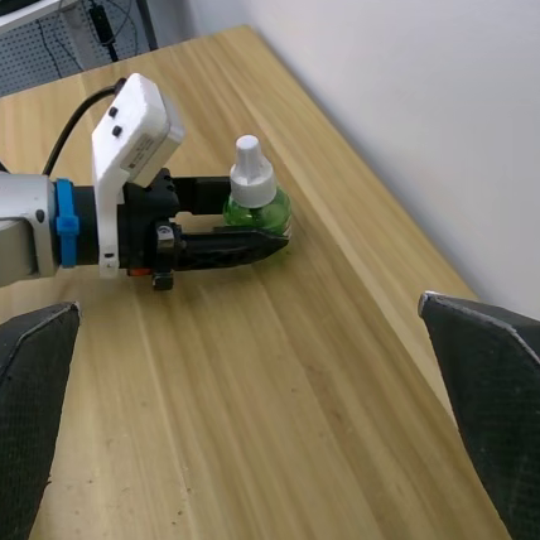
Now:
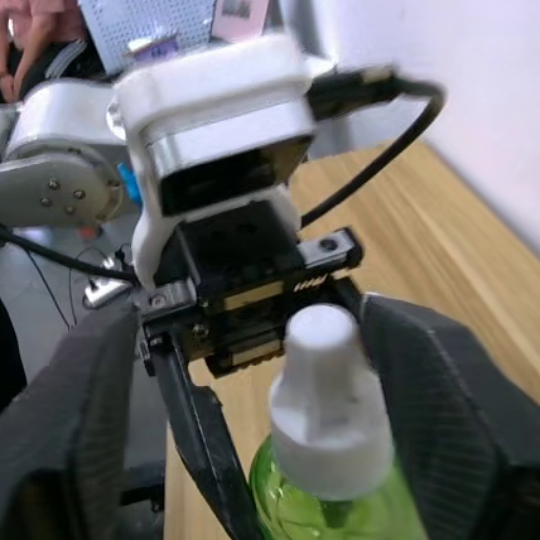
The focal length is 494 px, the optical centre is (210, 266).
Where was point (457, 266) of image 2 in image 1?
[280, 158]
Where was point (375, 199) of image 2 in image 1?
[206, 94]
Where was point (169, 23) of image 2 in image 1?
out of view
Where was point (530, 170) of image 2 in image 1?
[343, 59]
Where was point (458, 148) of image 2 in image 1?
[285, 38]
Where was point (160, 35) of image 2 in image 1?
out of view
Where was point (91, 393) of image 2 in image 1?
on the gripper
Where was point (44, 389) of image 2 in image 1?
on the gripper
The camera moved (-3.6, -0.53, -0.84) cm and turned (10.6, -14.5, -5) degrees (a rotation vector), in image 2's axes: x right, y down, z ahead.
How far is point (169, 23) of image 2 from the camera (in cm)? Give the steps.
Match in image 1: out of view, so can't triangulate
Depth ≈ 127.4 cm
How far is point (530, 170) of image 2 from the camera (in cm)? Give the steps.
Match in image 1: (343, 59)
Lens distortion: too large to triangulate
Depth ≈ 36.6 cm
